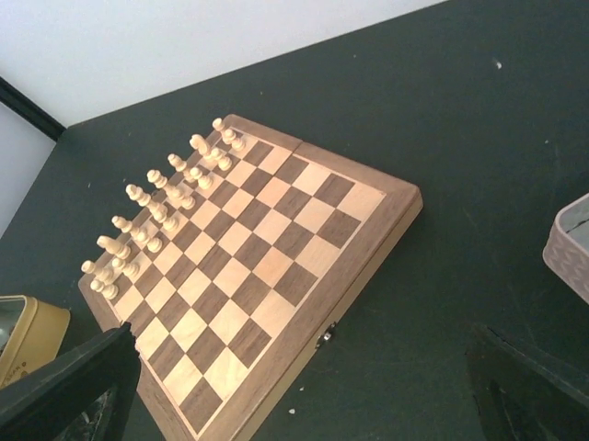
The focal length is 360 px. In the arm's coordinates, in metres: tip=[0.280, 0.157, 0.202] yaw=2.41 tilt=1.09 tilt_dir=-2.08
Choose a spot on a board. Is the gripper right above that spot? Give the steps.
Board: pixel (277, 247)
Spot straight below the gripper: (411, 418)
Gap right in the picture ≈ -0.093 m
Gap up in the picture ≈ 0.141 m
Picture right, in the arm's axes = (cos(yaw), sin(yaw)) = (cos(2.41), sin(2.41)) = (-0.744, 0.668)
Picture up, in the arm's axes = (-sin(yaw), cos(yaw)) = (-0.668, -0.744)
Move = gap right × picture right + gap up × picture up = -0.093 × (-0.744, 0.668) + 0.141 × (-0.668, -0.744) = (-0.025, -0.167) m
Target = tip + move = (0.280, 0.157) + (-0.025, -0.167) = (0.255, -0.010) m
Distance to move = √((-0.025)² + (-0.167)²) = 0.169 m
Lined up (within 0.02 m)? 0.169 ≥ 0.02, so no
